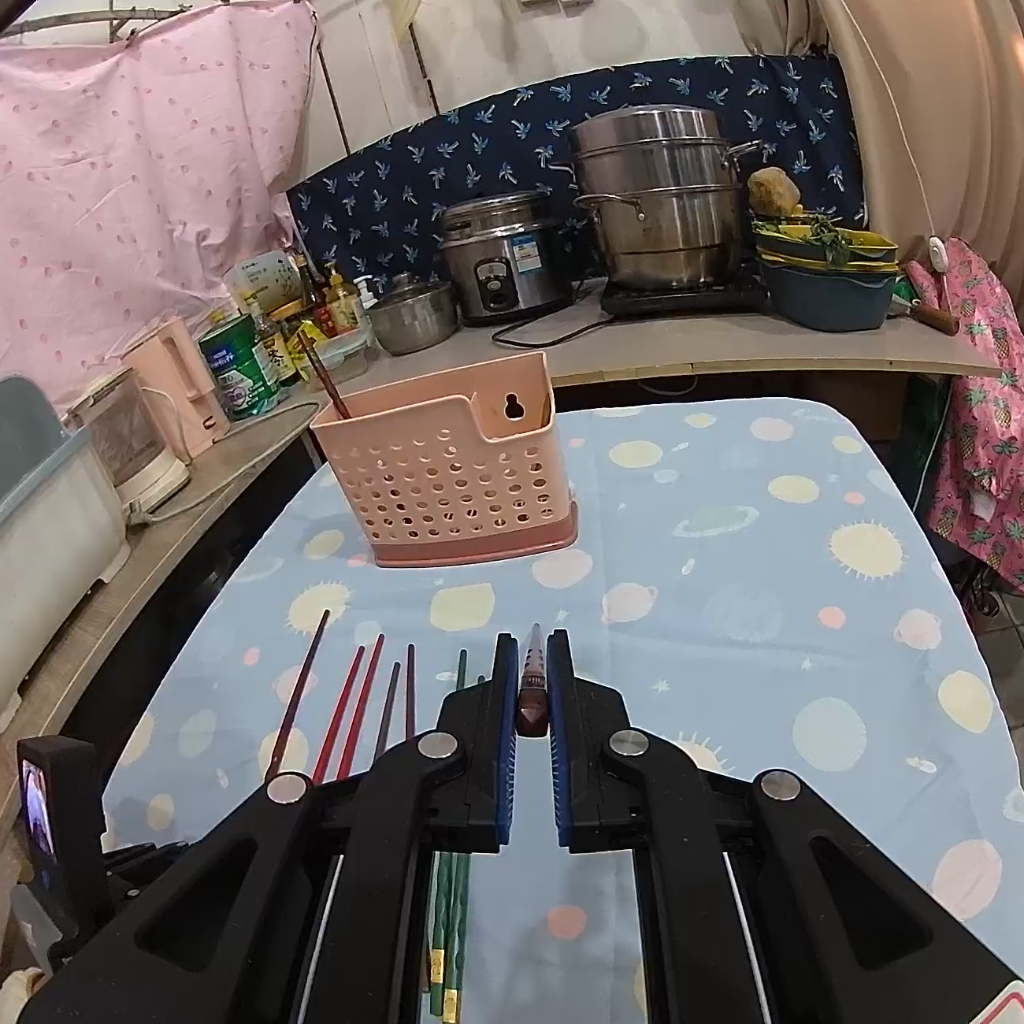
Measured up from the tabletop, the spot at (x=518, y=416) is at 3.6 in.
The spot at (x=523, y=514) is 1.3 in above the tabletop.
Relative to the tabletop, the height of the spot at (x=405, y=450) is 4.3 in.
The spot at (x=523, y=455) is 3.4 in above the tabletop.
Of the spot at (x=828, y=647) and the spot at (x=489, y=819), the spot at (x=489, y=819) is higher.
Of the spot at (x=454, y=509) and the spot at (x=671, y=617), the spot at (x=671, y=617) is lower.
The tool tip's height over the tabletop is 5.9 in.
